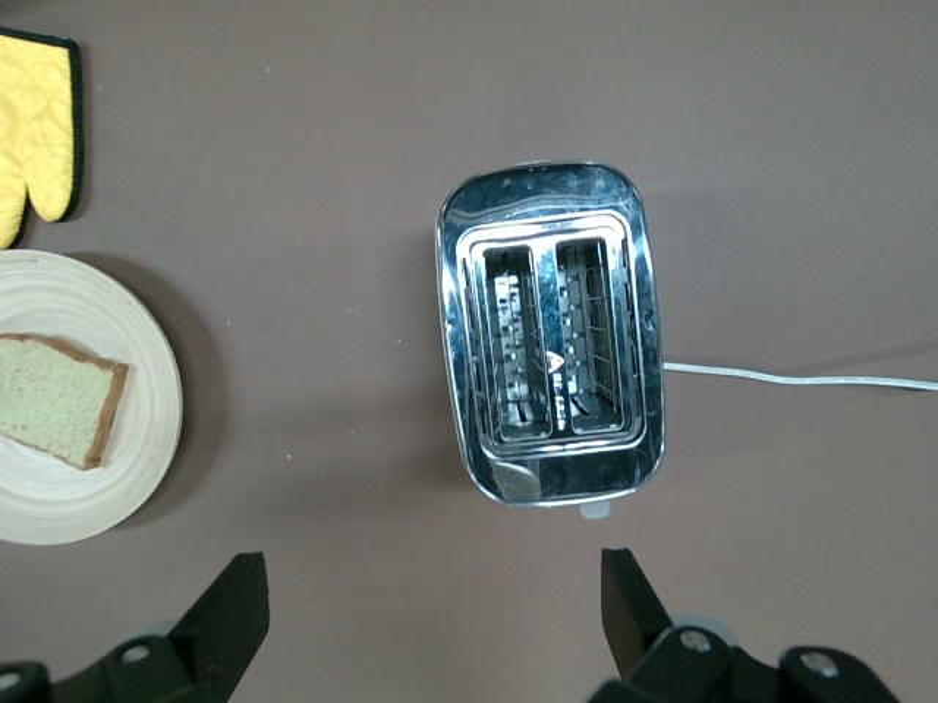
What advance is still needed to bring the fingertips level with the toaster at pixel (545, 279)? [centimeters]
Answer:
26.0 centimeters
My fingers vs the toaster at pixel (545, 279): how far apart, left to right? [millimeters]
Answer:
67 millimeters to the right
